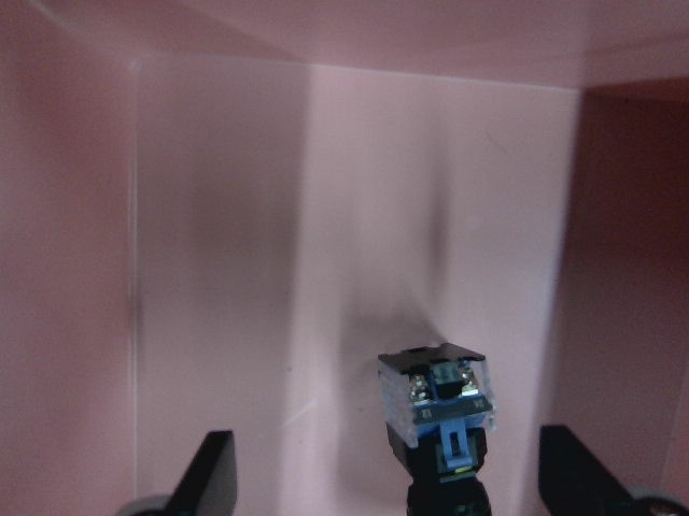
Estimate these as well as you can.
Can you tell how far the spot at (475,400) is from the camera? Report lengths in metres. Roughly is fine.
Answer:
Depth: 0.16 m.
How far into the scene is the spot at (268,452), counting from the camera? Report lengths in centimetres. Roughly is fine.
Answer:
About 20 cm from the camera.
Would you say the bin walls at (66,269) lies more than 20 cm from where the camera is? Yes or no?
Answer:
no
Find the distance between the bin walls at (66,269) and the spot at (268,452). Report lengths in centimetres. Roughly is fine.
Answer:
Looks like 10 cm.
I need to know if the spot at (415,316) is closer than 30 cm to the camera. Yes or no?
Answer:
yes
